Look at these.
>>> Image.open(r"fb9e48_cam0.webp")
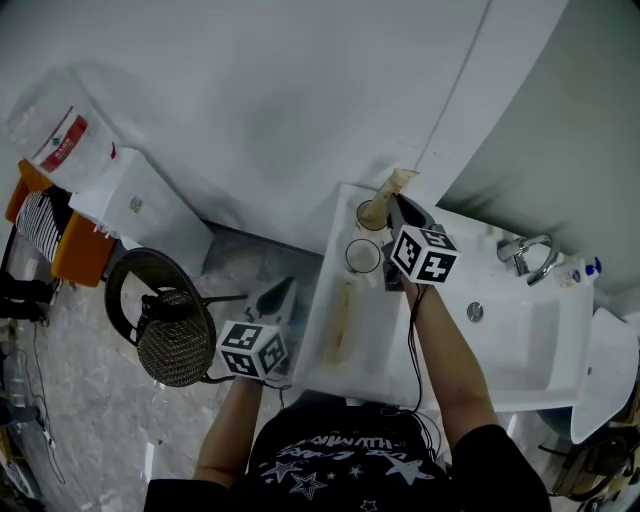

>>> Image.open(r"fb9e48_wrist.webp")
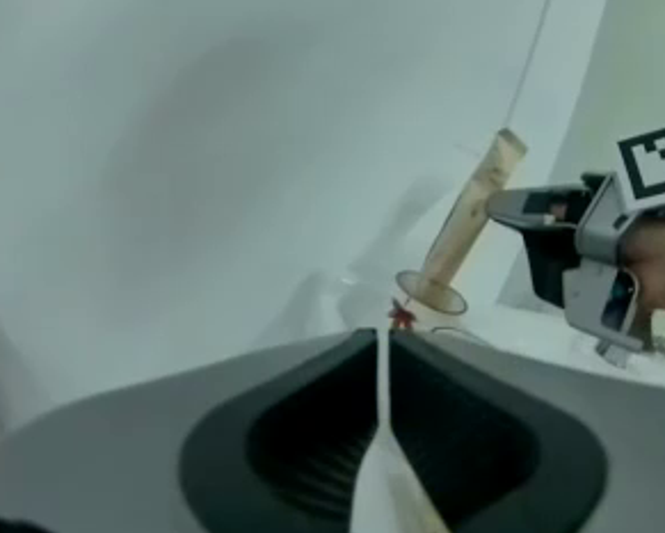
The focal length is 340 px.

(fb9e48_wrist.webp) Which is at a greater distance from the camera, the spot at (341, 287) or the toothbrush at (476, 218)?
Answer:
the spot at (341, 287)
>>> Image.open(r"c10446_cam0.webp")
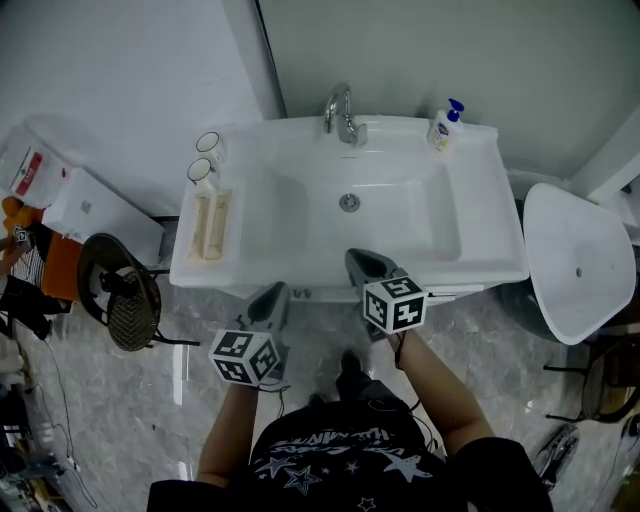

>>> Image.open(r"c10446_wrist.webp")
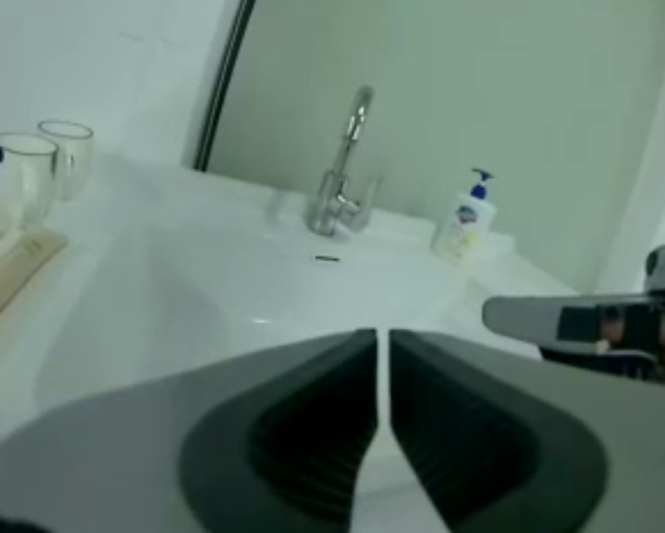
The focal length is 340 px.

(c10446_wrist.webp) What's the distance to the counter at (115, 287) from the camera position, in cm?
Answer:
37 centimeters
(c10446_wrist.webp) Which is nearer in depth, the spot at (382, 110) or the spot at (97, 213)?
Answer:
the spot at (97, 213)
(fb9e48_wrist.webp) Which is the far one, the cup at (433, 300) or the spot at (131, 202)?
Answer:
the spot at (131, 202)
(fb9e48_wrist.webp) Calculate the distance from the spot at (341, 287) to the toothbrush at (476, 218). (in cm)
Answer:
18 centimeters
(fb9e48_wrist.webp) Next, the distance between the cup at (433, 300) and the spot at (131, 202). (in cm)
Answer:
36 centimeters
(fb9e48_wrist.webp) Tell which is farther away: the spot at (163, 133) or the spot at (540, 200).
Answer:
the spot at (163, 133)
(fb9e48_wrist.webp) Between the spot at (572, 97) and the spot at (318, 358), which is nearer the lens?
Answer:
the spot at (318, 358)
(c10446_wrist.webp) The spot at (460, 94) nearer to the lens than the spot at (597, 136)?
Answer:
yes
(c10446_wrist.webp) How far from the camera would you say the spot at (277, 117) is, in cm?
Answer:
68 centimeters
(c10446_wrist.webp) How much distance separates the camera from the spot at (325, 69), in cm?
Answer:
65 centimeters
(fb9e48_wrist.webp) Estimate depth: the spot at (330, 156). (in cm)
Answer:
38 centimeters
